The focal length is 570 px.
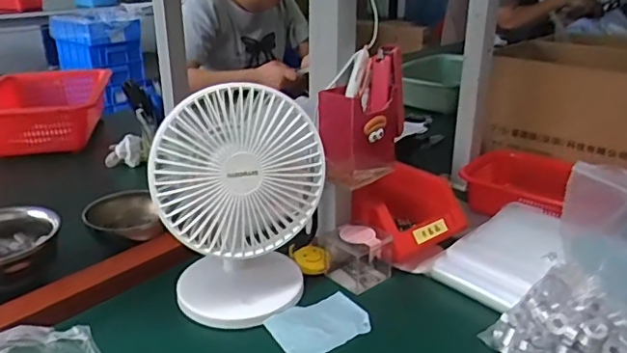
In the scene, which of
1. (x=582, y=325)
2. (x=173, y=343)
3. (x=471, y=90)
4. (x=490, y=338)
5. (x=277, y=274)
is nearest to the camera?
(x=582, y=325)

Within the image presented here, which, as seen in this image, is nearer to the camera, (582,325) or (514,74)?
(582,325)

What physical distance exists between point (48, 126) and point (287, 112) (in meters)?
0.62

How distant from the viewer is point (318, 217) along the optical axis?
0.68m

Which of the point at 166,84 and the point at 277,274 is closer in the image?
the point at 277,274

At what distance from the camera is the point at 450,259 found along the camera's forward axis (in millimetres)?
633

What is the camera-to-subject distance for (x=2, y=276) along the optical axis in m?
0.60

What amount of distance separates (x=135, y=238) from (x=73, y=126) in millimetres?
409

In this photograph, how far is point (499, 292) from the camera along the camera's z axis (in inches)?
23.13

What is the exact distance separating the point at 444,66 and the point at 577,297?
1.09m

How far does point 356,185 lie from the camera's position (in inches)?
23.60

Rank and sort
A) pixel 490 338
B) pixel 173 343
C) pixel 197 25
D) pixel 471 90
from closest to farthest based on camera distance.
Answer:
pixel 490 338 → pixel 173 343 → pixel 471 90 → pixel 197 25

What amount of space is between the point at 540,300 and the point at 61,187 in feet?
2.86

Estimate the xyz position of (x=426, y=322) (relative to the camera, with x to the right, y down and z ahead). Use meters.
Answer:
(0.121, 0.156, 0.603)

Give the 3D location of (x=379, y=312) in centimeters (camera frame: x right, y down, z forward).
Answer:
(7.3, 15.0, 62.2)

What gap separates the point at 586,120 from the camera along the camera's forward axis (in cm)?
66.6

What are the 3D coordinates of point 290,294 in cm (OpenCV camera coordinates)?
(-2.4, 12.6, 60.1)

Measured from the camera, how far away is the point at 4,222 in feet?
2.09

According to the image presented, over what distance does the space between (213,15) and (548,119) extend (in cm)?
95.1

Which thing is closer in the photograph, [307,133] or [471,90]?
[307,133]

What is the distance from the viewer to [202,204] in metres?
0.53

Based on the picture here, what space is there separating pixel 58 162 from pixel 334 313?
2.291 ft

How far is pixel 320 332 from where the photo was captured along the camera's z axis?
55.5 cm
